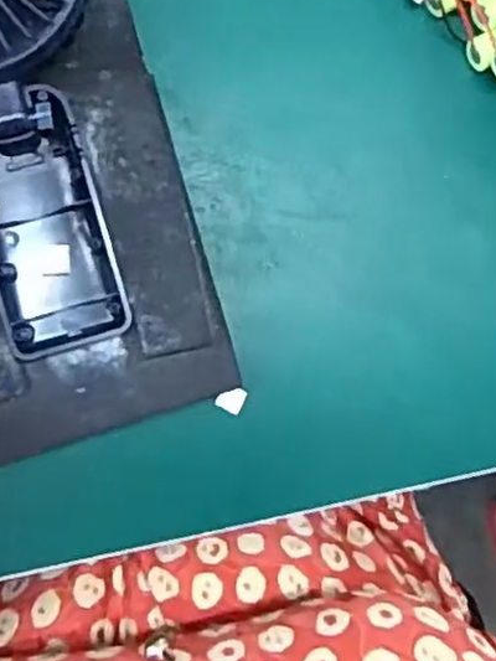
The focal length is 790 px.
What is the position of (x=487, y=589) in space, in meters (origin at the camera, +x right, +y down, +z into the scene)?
(0.354, 0.381, 1.196)

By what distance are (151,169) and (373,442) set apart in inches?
5.85

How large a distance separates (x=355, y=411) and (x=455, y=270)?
7.4 cm

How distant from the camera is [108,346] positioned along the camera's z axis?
0.302 m

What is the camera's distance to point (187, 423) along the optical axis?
32.8 cm

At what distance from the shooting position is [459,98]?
33.3cm

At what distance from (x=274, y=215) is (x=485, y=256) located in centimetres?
9.2

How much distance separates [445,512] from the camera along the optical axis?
46.72 inches

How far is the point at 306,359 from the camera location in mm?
338

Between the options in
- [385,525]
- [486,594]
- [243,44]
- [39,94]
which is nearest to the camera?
[39,94]

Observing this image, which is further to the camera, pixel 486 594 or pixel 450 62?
pixel 486 594

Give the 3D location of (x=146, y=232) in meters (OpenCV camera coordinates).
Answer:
(-0.037, -0.036, 0.289)

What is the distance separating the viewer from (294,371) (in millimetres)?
338

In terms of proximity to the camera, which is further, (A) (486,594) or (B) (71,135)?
(A) (486,594)

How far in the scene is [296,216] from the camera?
332 mm

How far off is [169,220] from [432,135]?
4.85 inches

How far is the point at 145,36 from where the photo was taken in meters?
0.316

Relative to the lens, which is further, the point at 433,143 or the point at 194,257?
the point at 433,143

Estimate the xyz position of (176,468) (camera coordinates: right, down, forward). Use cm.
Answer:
(-3.0, 5.7, 33.0)

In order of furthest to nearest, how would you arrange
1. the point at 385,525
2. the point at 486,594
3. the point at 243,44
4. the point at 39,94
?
the point at 486,594, the point at 385,525, the point at 243,44, the point at 39,94

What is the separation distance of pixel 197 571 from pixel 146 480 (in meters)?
0.059

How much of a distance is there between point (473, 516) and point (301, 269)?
938mm

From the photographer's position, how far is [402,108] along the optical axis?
13.17 inches
